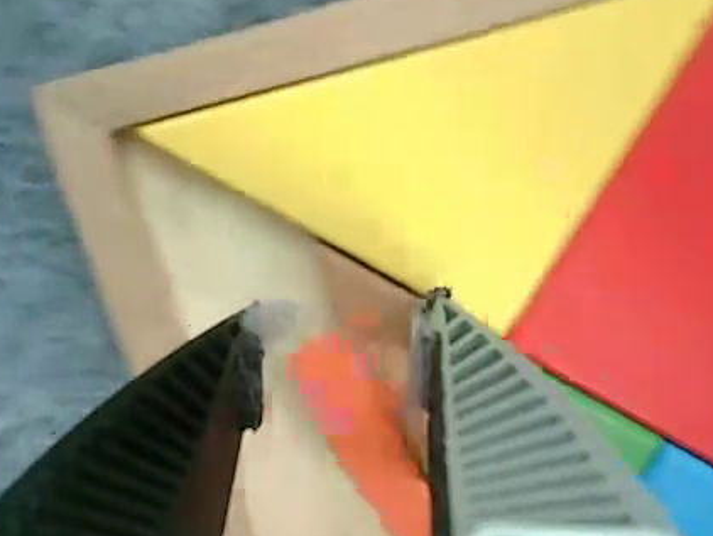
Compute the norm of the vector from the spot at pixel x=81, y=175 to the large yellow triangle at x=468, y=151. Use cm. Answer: Around 6.2 centimetres.
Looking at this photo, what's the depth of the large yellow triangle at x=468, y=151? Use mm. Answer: Around 122 millimetres.
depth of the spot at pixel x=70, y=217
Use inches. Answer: Around 5.0 inches.
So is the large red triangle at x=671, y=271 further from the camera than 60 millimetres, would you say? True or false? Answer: True.
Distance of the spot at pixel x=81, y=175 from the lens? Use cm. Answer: Around 11.9 centimetres.
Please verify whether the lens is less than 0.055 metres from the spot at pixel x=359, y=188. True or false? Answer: False.
